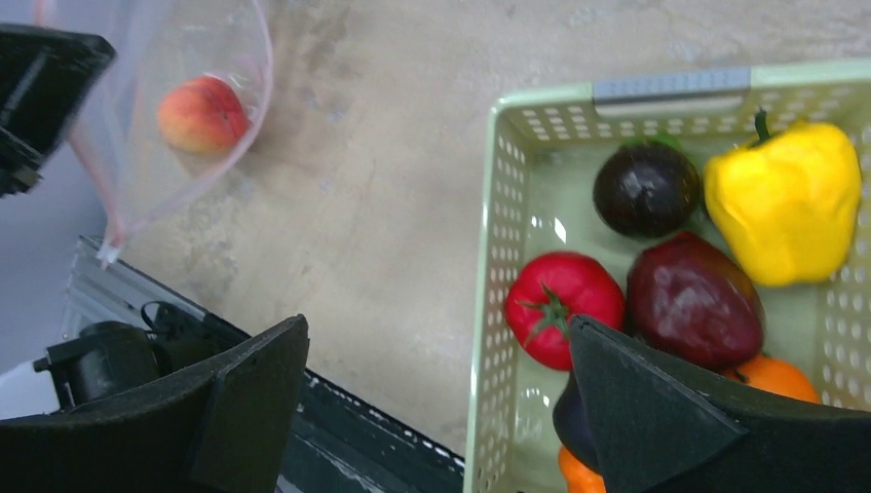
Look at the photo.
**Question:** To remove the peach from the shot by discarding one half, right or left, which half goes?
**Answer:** left

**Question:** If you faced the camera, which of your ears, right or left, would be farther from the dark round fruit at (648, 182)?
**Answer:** right

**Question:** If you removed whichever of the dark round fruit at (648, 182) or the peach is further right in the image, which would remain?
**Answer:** the peach

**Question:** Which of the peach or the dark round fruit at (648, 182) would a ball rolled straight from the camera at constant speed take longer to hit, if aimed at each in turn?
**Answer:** the peach

